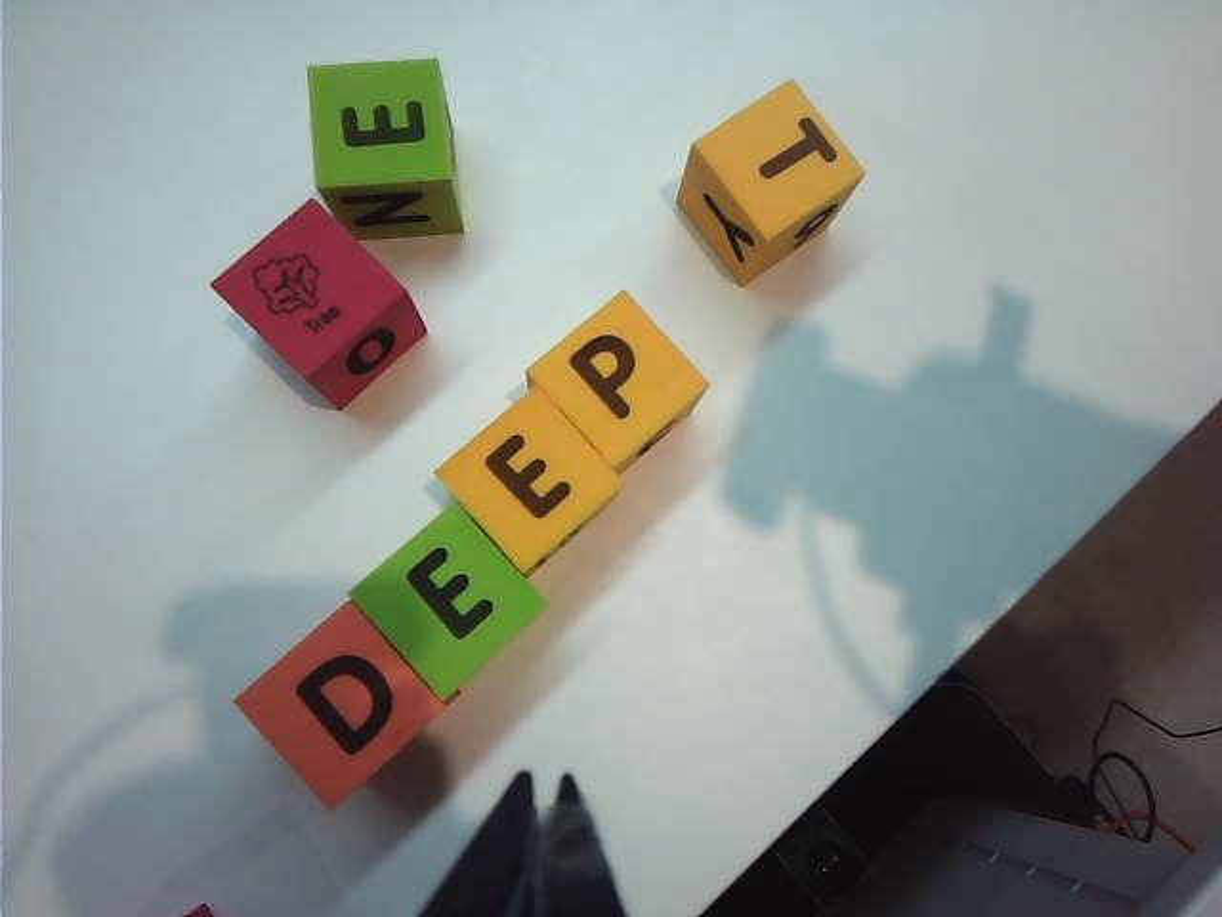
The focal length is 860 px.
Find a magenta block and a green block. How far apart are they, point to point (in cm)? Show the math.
Magenta block: at (319, 304), depth ≈ 32.2 cm
Green block: at (384, 146), depth ≈ 33.5 cm
Offset in the image plane ≈ 6.7 cm
Depth offset = 33.5 − 32.2 = 1.3 cm
Total distance = √(offset in the image plane² + depth offset²) = √(6.7² + 1.3²) = 6.8 cm
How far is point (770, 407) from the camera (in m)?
0.38
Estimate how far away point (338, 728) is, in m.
0.30
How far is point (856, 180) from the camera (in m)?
0.35
